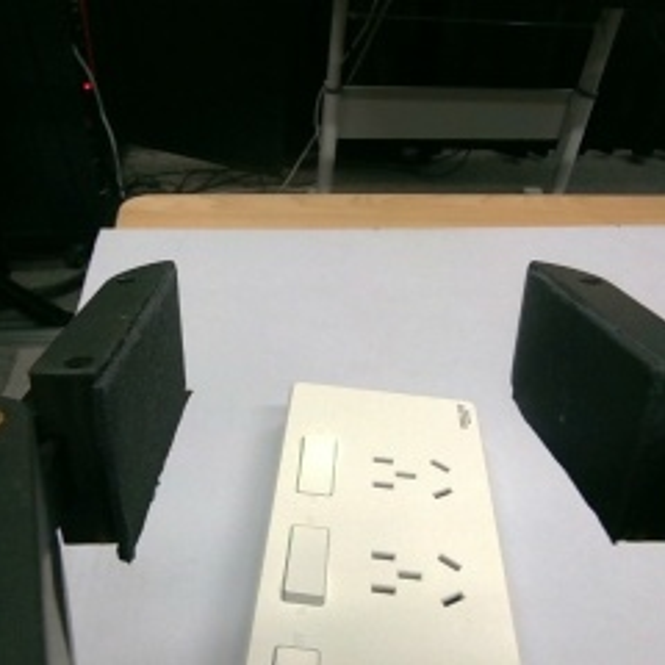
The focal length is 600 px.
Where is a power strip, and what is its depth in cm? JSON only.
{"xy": [380, 588], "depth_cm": 19.9}
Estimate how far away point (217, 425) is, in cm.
28.2
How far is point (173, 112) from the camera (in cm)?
163.1
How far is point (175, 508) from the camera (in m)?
0.244
